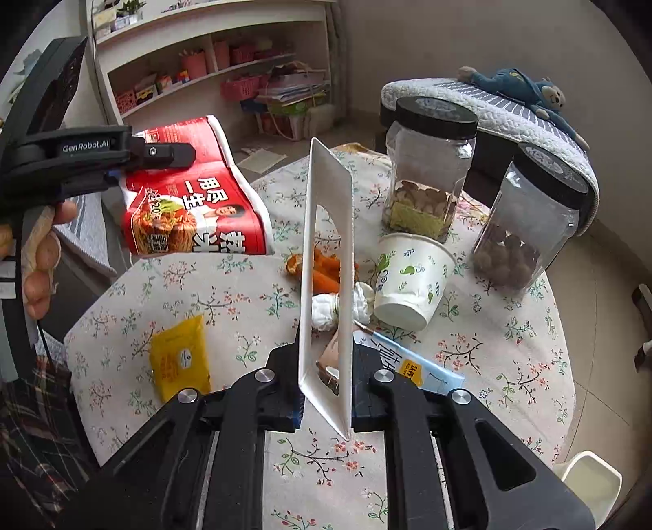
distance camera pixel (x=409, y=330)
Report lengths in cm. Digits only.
22
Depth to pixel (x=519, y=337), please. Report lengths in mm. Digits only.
213
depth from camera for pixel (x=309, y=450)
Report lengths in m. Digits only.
0.17
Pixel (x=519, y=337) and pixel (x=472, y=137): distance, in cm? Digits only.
22
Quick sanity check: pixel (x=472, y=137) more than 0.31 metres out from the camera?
No.
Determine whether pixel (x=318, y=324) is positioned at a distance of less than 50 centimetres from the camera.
Yes.
